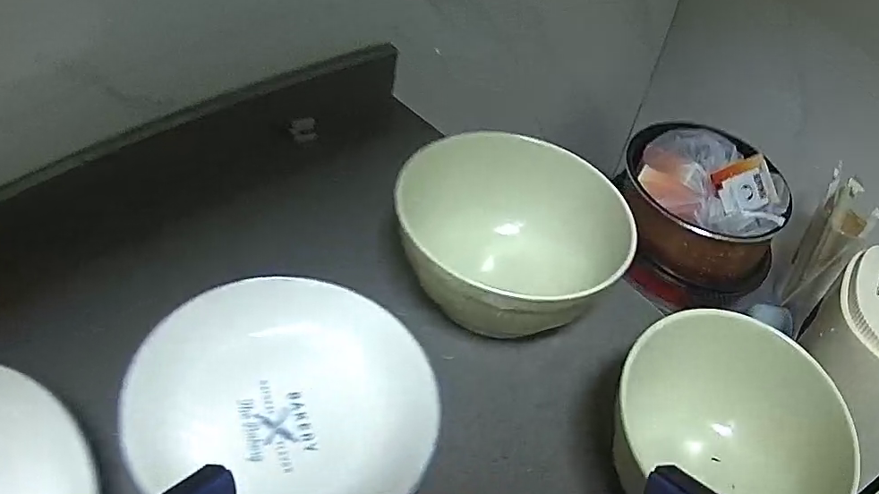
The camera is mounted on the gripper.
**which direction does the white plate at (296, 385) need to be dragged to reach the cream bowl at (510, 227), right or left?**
Right

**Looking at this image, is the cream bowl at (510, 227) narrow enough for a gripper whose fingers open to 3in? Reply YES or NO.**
NO

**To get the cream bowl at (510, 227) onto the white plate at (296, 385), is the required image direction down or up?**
Down

